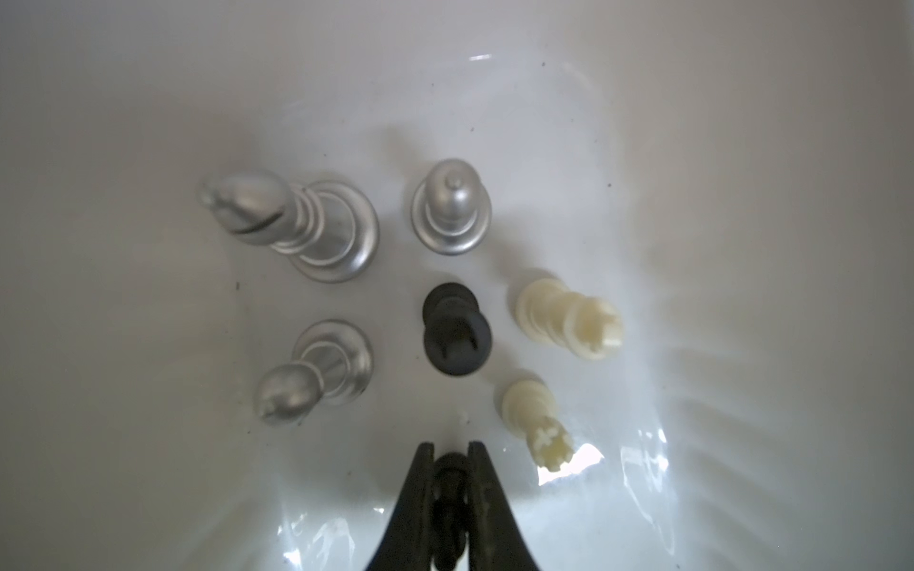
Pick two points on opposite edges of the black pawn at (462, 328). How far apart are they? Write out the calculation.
Real size ≈ 1.3 cm
Edges: (424, 330), (489, 327)
Size in pixels = √((489 − 424)² + (330 − 327)²) = 65 px
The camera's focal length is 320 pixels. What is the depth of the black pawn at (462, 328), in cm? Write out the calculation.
Distance = focal length × real size / size in pixels = 320 × 1.3 / 65 = 6.4 cm
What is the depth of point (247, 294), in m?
0.107
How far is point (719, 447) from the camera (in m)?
0.092
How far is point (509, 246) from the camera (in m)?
0.106
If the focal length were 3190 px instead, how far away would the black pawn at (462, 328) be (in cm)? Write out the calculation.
Distance = focal length × real size / size in pixels = 3190 × 1.3 / 65 = 63.8 cm
